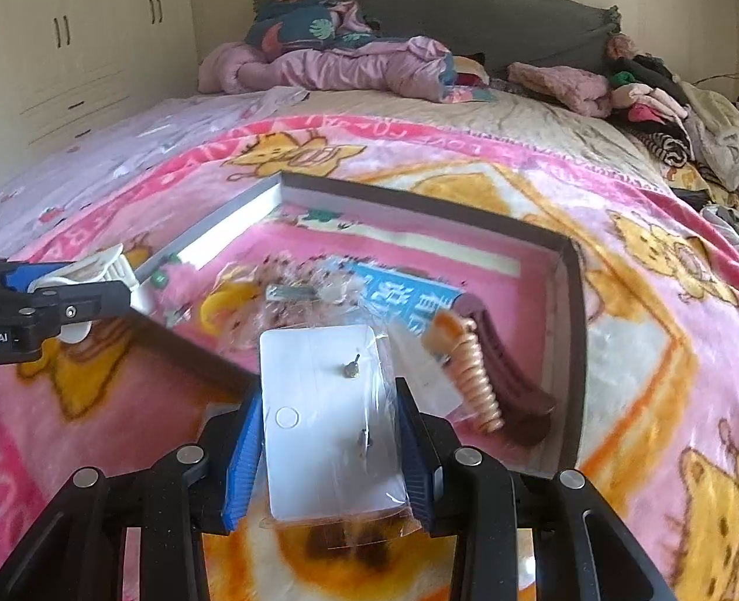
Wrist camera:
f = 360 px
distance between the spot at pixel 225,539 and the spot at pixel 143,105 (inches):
108
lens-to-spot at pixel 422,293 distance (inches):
11
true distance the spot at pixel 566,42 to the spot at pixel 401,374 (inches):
77
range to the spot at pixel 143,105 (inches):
74
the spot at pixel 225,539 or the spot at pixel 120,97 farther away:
spot at pixel 120,97
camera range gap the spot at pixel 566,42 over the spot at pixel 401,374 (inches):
42
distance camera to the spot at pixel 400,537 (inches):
6
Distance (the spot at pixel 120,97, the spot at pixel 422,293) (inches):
101
